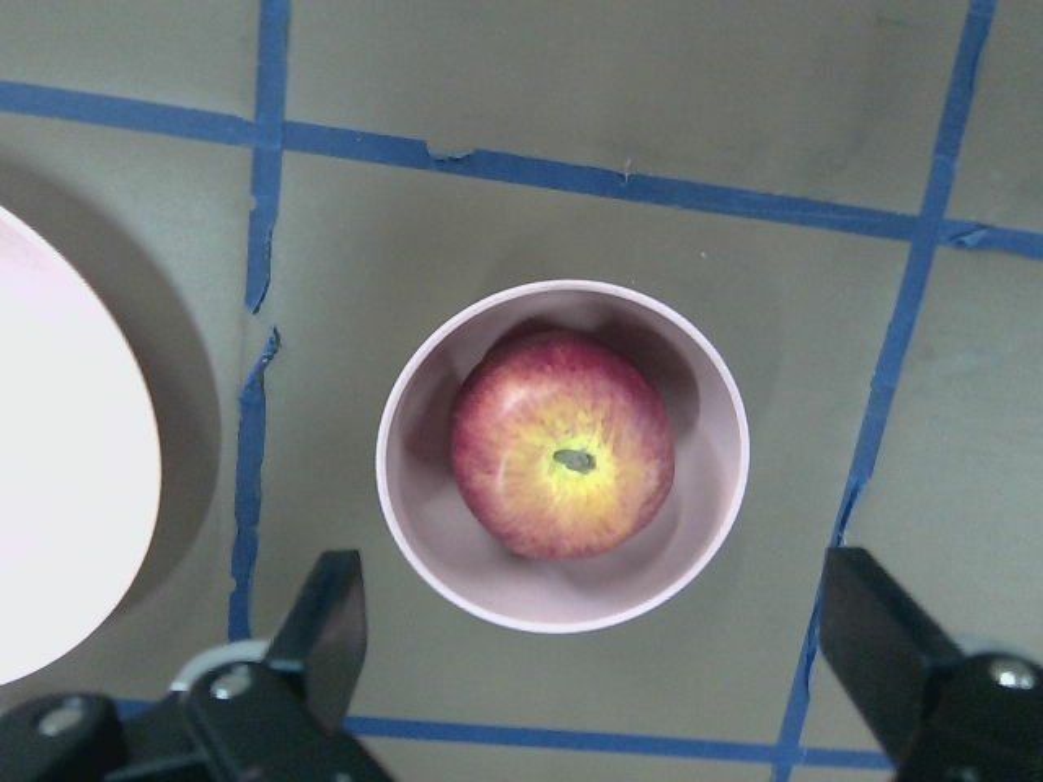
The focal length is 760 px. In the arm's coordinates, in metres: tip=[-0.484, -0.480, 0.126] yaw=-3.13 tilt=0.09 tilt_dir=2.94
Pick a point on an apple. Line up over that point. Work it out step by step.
Apple: at (563, 440)
Spot straight below the gripper: (557, 464)
Error right in the picture ≈ 0.001 m
Error up in the picture ≈ 0.008 m
Picture right, in the arm's axes = (cos(yaw), sin(yaw)) = (cos(-3.13), sin(-3.13)) = (-1.000, -0.012)
Picture up, in the arm's axes = (-sin(yaw), cos(yaw)) = (0.012, -1.000)
Move = error right × picture right + error up × picture up = 0.001 × (-1.000, -0.012) + 0.008 × (0.012, -1.000) = (-0.001, -0.008) m
Target = tip + move = (-0.484, -0.480) + (-0.001, -0.008) = (-0.485, -0.488) m
Length of the move = √((-0.001)² + (-0.008)²) = 0.008 m
Lined up to begin with (within 0.02 m)? 0.008 < 0.02, so yes
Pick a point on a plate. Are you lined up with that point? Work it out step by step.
Plate: at (82, 471)
Spot straight below the gripper: (557, 464)
Error right in the picture ≈ -0.172 m
Error up in the picture ≈ -0.017 m
Picture right, in the arm's axes = (cos(yaw), sin(yaw)) = (cos(-3.13), sin(-3.13)) = (-1.000, -0.012)
Picture up, in the arm's axes = (-sin(yaw), cos(yaw)) = (0.012, -1.000)
Move = error right × picture right + error up × picture up = -0.172 × (-1.000, -0.012) + (-0.017) × (0.012, -1.000) = (0.172, 0.019) m
Target = tip + move = (-0.484, -0.480) + (0.172, 0.019) = (-0.312, -0.461) m
Length of the move = √(0.172² + 0.019²) = 0.173 m
Lined up (within 0.02 m)? 0.173 ≥ 0.02, so no
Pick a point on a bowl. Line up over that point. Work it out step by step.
Bowl: at (538, 595)
Spot straight below the gripper: (557, 464)
Error right in the picture ≈ -0.005 m
Error up in the picture ≈ -0.057 m
Picture right, in the arm's axes = (cos(yaw), sin(yaw)) = (cos(-3.13), sin(-3.13)) = (-1.000, -0.012)
Picture up, in the arm's axes = (-sin(yaw), cos(yaw)) = (0.012, -1.000)
Move = error right × picture right + error up × picture up = -0.005 × (-1.000, -0.012) + (-0.057) × (0.012, -1.000) = (0.004, 0.057) m
Target = tip + move = (-0.484, -0.480) + (0.004, 0.057) = (-0.480, -0.423) m
Length of the move = √(0.004² + 0.057²) = 0.057 m
Lined up to begin with (within 0.02 m)? 0.057 ≥ 0.02, so no
